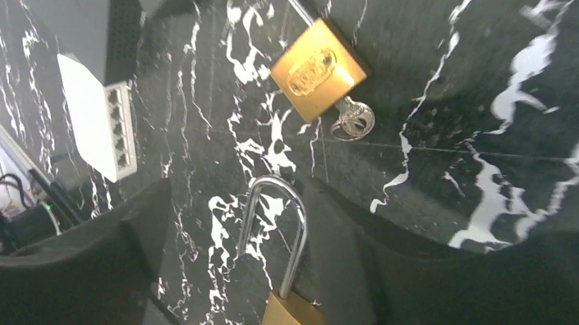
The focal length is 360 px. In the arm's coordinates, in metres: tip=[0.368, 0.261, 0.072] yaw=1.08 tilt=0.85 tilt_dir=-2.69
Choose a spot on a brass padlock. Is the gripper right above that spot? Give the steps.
Brass padlock: pixel (291, 315)
Where the gripper would land: (298, 141)
Offset right in the image ≈ 0.010 m
Offset up in the image ≈ -0.112 m
Image right, in the arm's axes = (cos(yaw), sin(yaw)) = (cos(1.08), sin(1.08)) = (0.471, 0.882)
Image up, in the arm's axes = (-sin(yaw), cos(yaw)) = (-0.882, 0.471)
Move = offset right × image right + offset up × image up = 0.010 × (0.471, 0.882) + (-0.112) × (-0.882, 0.471) = (0.103, -0.044) m
Goal = tip + move = (0.368, 0.261) + (0.103, -0.044) = (0.471, 0.217) m
Distance to move = √(0.103² + (-0.044)²) = 0.112 m
Lined up (within 0.02 m)? 0.112 ≥ 0.02, so no
